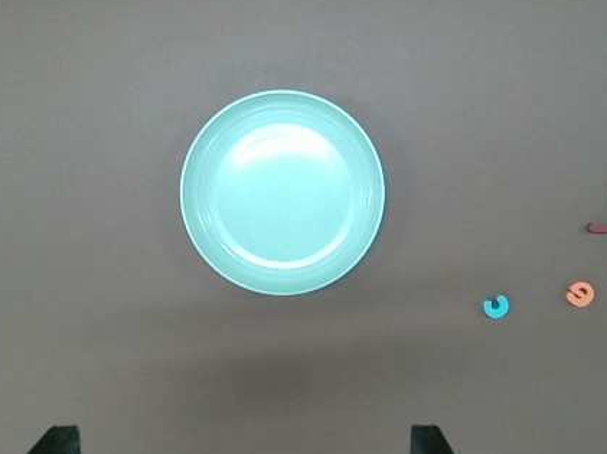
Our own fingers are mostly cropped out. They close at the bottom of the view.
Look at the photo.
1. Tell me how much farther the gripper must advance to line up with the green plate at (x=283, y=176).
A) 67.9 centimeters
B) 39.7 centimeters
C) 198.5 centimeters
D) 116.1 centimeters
B
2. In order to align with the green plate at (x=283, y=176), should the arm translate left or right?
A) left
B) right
B
